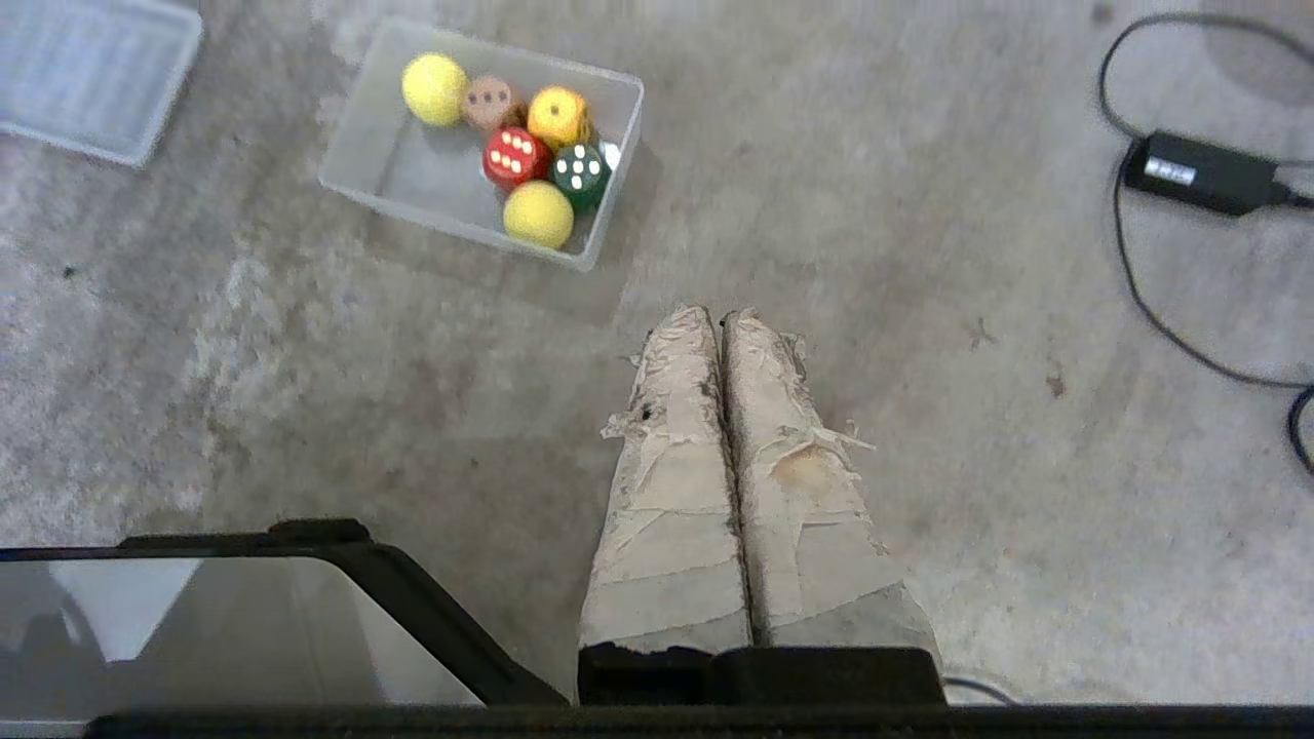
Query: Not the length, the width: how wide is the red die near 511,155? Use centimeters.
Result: 6.1 cm
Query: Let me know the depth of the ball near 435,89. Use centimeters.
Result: 62.7 cm
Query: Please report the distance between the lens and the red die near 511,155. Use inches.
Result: 24.3 in
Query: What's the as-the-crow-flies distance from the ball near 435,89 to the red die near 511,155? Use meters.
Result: 0.101 m
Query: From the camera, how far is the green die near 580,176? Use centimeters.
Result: 60.9 cm
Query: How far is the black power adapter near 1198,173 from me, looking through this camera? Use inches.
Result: 23.6 in
